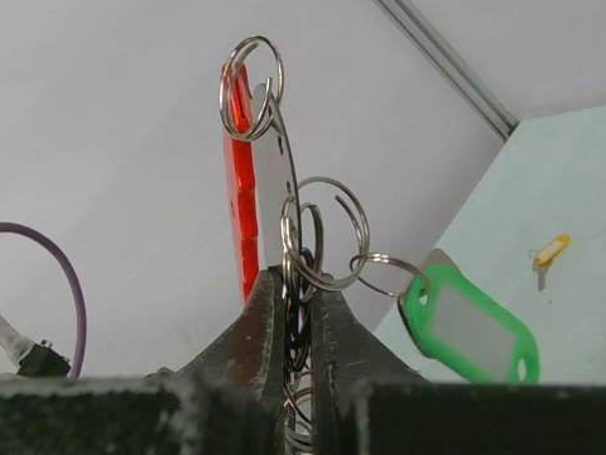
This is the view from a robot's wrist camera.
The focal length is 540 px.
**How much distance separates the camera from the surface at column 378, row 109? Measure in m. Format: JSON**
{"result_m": 0.893}

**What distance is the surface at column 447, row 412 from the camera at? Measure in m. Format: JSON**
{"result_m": 0.034}

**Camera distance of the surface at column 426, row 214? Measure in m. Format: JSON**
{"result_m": 0.936}

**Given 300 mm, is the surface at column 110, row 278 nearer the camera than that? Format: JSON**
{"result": false}

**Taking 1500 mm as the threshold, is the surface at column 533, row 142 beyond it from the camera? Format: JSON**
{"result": false}

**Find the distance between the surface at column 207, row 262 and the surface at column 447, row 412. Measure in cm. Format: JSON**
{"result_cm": 79.6}

